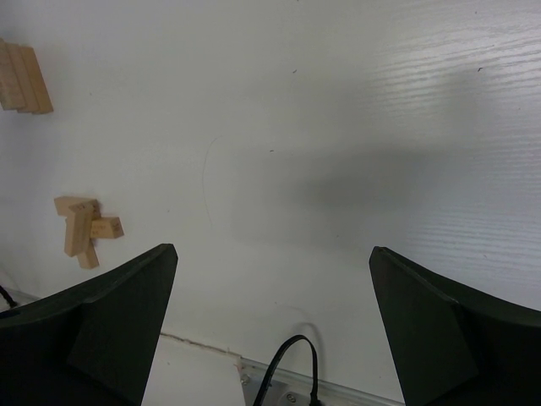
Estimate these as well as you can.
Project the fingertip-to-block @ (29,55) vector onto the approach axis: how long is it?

31.5 centimetres

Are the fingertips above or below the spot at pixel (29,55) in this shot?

below

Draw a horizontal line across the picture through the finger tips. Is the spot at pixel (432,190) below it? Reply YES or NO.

NO

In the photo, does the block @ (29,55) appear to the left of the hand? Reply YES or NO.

YES

